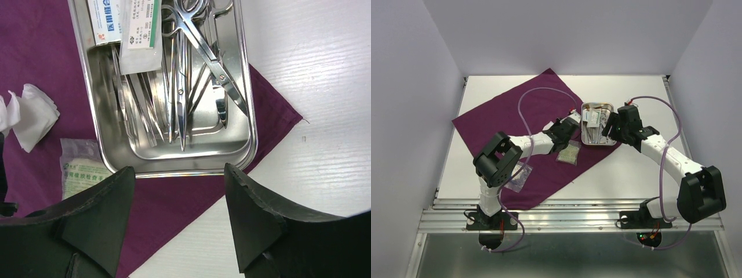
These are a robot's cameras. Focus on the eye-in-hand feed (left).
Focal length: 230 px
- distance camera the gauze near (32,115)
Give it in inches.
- 11.9 in
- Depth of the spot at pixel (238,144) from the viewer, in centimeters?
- 23.1 cm
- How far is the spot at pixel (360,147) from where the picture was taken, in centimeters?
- 19.9 cm
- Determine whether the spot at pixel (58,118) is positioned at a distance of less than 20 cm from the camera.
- no
